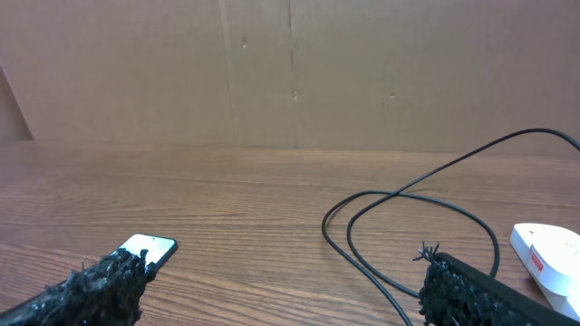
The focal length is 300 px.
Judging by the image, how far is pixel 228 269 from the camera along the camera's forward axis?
0.344m

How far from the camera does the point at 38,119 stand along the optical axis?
82.7 centimetres

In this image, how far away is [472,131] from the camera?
54.7cm

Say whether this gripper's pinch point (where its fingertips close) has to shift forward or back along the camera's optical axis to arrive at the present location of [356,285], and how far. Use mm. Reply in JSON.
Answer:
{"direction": "forward", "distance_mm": 214}

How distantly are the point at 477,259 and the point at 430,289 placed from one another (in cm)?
29.4

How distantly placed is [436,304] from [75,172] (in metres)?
0.741

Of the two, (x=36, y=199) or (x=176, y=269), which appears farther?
(x=36, y=199)

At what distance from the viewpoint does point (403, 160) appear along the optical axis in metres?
0.559

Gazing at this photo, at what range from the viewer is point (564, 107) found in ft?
1.622

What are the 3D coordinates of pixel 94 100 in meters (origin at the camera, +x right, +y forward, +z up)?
(-0.492, 0.745, 0.158)

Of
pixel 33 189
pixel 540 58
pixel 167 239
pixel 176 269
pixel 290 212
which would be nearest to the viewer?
pixel 176 269

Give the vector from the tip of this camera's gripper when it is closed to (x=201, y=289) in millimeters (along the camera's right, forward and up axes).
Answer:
(-94, 227, -105)

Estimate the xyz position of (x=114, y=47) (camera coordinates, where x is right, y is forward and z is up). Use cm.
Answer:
(-39.7, 67.0, 26.3)

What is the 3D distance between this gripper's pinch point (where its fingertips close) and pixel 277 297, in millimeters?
234

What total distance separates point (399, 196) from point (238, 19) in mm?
445

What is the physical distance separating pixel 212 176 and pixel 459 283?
52.2 centimetres

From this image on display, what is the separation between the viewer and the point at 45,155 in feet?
2.454

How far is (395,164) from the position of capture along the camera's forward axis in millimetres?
547

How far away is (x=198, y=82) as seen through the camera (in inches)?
25.64

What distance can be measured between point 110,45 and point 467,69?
748mm

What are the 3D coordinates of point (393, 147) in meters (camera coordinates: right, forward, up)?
(0.217, 0.598, 0.030)

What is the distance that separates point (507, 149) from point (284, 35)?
0.474 metres

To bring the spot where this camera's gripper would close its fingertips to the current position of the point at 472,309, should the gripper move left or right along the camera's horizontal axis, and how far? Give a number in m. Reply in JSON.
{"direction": "right", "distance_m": 0.047}

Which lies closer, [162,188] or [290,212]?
[290,212]

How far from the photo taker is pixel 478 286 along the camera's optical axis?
71 mm

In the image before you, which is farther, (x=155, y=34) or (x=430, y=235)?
(x=155, y=34)

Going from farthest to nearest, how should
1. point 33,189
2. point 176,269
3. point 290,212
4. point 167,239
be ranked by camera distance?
point 33,189 > point 290,212 > point 167,239 > point 176,269
